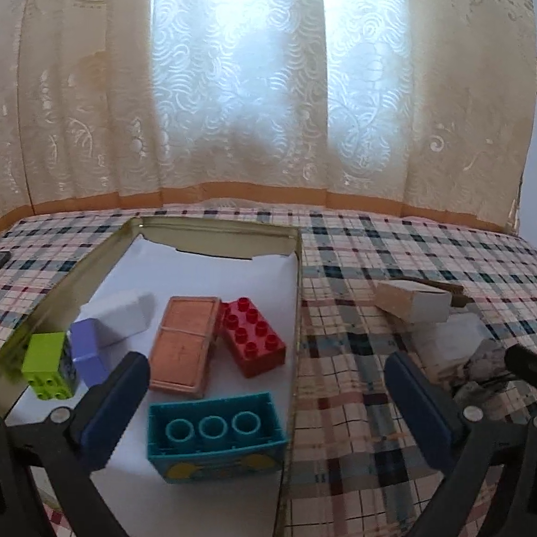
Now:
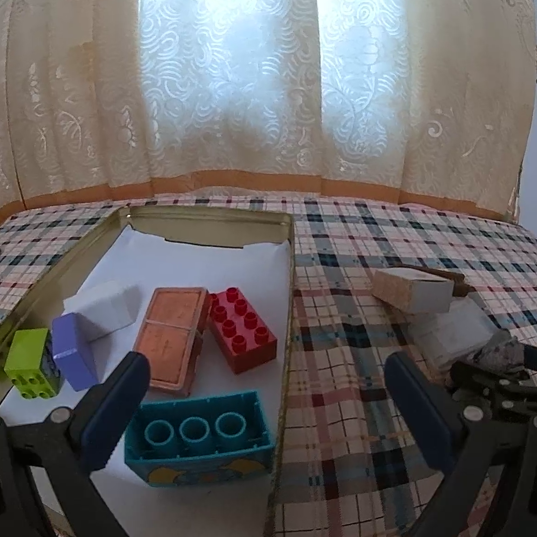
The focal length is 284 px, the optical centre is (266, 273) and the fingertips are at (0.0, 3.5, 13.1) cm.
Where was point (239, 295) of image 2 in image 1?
[250, 305]
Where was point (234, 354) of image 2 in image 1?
[246, 360]
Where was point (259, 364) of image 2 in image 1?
[270, 368]
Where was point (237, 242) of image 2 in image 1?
[246, 254]
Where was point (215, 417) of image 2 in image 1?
[232, 415]
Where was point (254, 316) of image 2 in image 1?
[265, 324]
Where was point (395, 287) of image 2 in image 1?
[397, 298]
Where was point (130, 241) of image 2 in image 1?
[142, 251]
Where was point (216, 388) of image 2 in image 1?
[230, 390]
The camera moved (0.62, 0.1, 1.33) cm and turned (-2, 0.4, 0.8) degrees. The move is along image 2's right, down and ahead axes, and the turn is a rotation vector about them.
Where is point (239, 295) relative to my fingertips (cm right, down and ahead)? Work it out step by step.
Match in image 1: (250, 305)
Lens distortion: small
Without the rotation = (250, 305) rotated by (2, -0.4, -0.8) degrees = (248, 295)
Disparity in x = 248 - 239 = 9 px, too small to triangulate
Depth ≈ 21.1 cm
Right of the camera = (x - centre x) * depth / focal length = (239 - 266) * 21.1 / 284 = -2.0 cm
Down from the camera = (y - centre y) * depth / focal length = (295 - 273) * 21.1 / 284 = 1.6 cm
From the fingertips = (right, down, depth) - fingertips = (-2.0, 1.6, 21.1) - (0.0, 3.5, 13.1) = (-2.0, -1.9, 8.0) cm
Between the fingers? no
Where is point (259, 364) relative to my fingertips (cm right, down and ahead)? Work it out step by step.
Match in image 1: (270, 368)
Lens distortion: small
Without the rotation = (270, 368) rotated by (2, -0.4, -0.8) degrees = (269, 357)
Disparity in x = 269 - 259 = 10 px
Pixels from centre = 269 - 266 = 3 px
Depth = (focal length * move right - pixels from centre * move ahead) / disparity = (284 * 0.62 - 3 * 1.33) / 10 = (176.08 - 3.99) / 10 = 172.09 / 10 = 17.2 cm
Right of the camera ≈ -0.4 cm
Down from the camera ≈ 5.7 cm
From the fingertips = (right, down, depth) - fingertips = (-0.4, 5.7, 17.2) - (0.0, 3.5, 13.1) = (-0.4, 2.2, 4.1) cm
Between the fingers? no
